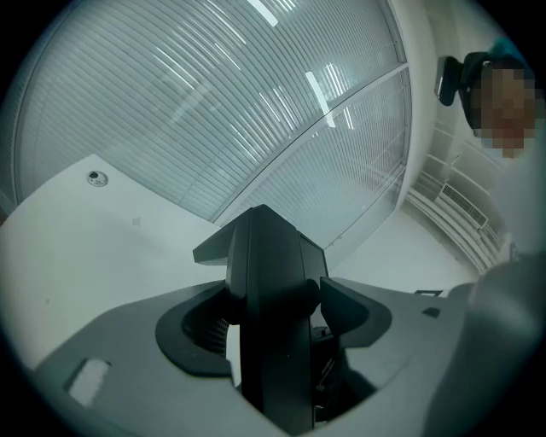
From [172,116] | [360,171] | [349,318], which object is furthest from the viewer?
[360,171]

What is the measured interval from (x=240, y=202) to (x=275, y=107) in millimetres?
389

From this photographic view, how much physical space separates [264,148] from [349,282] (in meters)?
0.509

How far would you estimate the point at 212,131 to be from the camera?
1.155 feet

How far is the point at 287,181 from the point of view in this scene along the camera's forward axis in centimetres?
60.4

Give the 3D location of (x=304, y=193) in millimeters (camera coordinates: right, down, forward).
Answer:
(169, -138, 698)

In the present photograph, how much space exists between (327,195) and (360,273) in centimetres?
188.3

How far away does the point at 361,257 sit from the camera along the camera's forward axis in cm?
192.9

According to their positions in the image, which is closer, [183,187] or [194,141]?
[194,141]

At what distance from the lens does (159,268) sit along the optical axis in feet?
0.739

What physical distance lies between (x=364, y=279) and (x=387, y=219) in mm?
1174

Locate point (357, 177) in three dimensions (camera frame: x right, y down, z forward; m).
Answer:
(0.601, -0.290, 0.815)

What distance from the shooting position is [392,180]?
1.114 meters

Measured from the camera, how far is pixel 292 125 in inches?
17.51

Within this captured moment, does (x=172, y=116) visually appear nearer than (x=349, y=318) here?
No

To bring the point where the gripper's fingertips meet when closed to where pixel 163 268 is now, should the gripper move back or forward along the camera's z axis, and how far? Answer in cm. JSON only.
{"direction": "forward", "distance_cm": 12.3}

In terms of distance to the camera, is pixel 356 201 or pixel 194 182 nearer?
pixel 194 182

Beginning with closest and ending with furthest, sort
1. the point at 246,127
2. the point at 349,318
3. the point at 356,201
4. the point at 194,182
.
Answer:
the point at 349,318 → the point at 246,127 → the point at 194,182 → the point at 356,201

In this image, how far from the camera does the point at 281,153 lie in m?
0.465

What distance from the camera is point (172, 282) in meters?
0.231

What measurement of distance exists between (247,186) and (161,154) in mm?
331

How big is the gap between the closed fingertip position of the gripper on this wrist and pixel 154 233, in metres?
0.359

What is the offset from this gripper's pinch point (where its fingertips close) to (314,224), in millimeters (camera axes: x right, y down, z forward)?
(293, -9, 818)

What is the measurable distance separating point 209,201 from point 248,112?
0.371 metres

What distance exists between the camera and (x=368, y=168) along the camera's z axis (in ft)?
2.644

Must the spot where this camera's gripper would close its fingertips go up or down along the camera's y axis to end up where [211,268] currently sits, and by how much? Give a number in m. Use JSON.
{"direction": "down", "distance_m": 0.101}

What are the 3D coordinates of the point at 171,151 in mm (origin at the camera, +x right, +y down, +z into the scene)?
(-338, -219, 329)
